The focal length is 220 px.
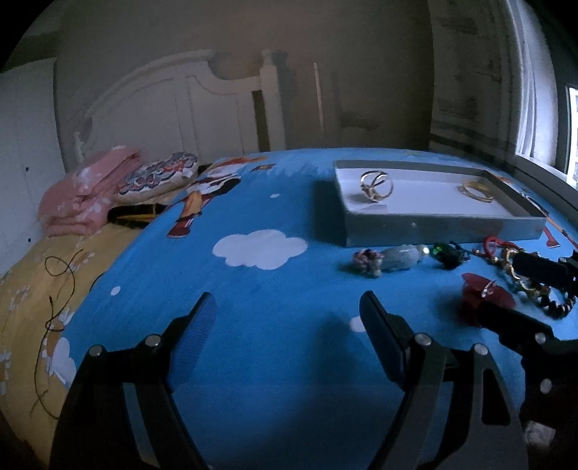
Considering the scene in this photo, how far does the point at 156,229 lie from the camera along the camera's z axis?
264 millimetres

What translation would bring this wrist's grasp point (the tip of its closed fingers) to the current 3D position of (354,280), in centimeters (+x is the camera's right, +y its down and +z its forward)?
(4.9, -0.4, 2.8)

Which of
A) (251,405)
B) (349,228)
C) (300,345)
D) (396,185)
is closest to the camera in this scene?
(251,405)

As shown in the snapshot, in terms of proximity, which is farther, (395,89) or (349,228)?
(395,89)

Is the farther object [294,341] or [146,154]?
[146,154]

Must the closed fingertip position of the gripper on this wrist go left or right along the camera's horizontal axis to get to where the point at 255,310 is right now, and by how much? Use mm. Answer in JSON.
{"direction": "left", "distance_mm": 22}

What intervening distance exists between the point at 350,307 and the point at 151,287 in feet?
0.547

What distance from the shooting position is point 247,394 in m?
0.095

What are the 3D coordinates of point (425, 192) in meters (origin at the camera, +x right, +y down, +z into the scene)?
(0.194, -0.064, 0.268)

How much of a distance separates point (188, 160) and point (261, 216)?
2.134ft

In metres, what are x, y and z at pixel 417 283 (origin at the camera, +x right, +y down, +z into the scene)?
(0.097, 0.034, 0.145)

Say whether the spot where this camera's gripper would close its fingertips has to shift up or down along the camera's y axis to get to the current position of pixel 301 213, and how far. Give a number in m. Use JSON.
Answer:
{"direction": "up", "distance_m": 0.062}

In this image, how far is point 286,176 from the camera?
0.367m

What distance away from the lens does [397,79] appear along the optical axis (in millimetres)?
734

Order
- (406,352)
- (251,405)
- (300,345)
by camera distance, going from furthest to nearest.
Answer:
(300,345) > (251,405) > (406,352)

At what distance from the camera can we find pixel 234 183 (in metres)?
0.369

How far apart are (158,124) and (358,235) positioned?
3.933 ft

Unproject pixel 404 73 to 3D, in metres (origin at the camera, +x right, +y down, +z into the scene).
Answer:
(0.531, -0.752, 0.707)

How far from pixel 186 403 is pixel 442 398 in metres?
0.138

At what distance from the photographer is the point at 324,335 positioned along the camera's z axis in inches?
4.85

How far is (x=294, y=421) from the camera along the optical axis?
8.1 centimetres

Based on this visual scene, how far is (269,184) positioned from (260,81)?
0.738 m

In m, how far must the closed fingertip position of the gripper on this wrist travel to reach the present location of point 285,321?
0.019

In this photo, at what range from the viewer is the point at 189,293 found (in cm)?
16.2

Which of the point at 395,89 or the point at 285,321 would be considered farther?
the point at 395,89

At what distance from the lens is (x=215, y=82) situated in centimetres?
80.6

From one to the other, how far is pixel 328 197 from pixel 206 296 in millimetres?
216
